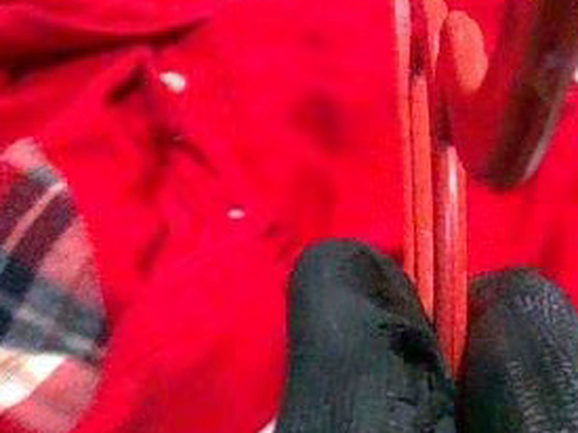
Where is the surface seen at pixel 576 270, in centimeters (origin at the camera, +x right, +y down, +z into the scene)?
(10.0, 1.9, 29.0)

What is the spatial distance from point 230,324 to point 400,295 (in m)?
0.155

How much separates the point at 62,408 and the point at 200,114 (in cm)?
11.1

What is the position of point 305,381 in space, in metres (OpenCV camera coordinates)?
(0.001, 0.013, 0.068)

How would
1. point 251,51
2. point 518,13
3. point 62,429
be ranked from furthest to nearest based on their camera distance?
point 251,51 → point 62,429 → point 518,13

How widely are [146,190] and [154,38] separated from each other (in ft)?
0.266

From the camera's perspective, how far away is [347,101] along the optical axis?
0.316 m

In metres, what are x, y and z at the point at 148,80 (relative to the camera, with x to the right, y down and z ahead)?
(-0.047, -0.046, 0.296)

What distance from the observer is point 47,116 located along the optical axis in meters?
0.297

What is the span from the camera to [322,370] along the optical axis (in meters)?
0.068

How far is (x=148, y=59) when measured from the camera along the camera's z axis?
0.997 ft

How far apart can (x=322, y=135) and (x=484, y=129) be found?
24.6cm

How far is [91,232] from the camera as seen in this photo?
244 mm

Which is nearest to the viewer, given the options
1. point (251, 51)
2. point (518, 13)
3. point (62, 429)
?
point (518, 13)

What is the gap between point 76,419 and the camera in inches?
8.49

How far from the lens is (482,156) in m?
0.059

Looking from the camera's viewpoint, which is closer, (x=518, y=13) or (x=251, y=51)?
(x=518, y=13)

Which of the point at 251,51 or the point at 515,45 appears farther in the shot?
the point at 251,51

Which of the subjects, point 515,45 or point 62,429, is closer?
point 515,45

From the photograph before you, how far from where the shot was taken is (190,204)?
0.256 meters

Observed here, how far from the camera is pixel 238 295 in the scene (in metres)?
0.236

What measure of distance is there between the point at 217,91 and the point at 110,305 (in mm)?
95

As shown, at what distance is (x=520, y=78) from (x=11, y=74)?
0.939 feet
